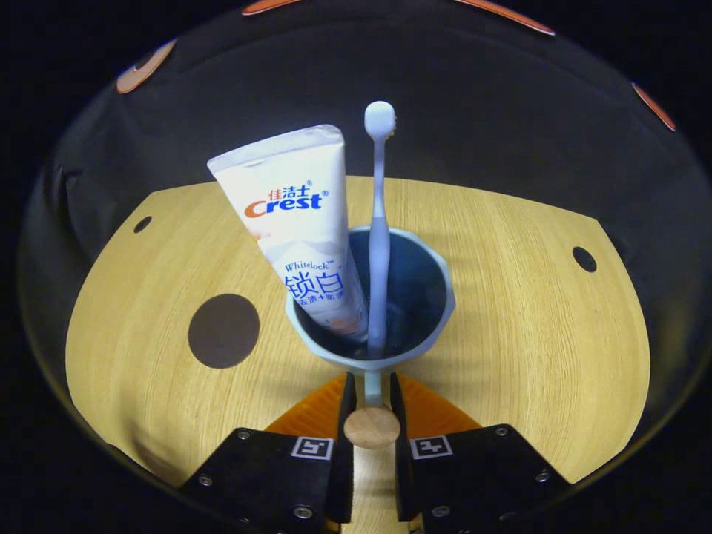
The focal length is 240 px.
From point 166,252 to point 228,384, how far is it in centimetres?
24.7

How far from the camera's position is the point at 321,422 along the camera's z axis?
79 millimetres

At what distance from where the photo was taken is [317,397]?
10.3 centimetres

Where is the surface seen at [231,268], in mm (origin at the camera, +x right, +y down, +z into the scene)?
(-142, 2, 243)

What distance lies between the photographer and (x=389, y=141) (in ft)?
0.973

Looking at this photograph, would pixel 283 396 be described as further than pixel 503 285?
No

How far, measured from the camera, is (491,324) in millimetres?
185

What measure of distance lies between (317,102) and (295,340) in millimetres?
328

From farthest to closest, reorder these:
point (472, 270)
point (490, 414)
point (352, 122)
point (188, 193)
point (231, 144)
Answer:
point (188, 193), point (231, 144), point (352, 122), point (472, 270), point (490, 414)

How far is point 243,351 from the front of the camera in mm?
182

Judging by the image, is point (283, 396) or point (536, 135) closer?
point (283, 396)

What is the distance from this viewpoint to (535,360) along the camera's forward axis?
156 millimetres

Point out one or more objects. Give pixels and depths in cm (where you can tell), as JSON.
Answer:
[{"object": "white toothpaste tube", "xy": [292, 222]}, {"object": "light blue toothbrush", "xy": [378, 245]}, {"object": "dark brown round coaster", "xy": [224, 331], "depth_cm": 19.4}, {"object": "light wooden desktop", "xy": [529, 311], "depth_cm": 18.8}, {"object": "round wooden knob", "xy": [371, 427]}]

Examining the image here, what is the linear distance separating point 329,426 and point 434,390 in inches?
4.40

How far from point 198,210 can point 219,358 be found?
293 mm

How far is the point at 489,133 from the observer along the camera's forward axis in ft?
0.780

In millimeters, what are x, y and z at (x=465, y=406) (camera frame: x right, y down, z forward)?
(84, 124, 141)

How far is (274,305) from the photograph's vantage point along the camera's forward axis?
21.1cm
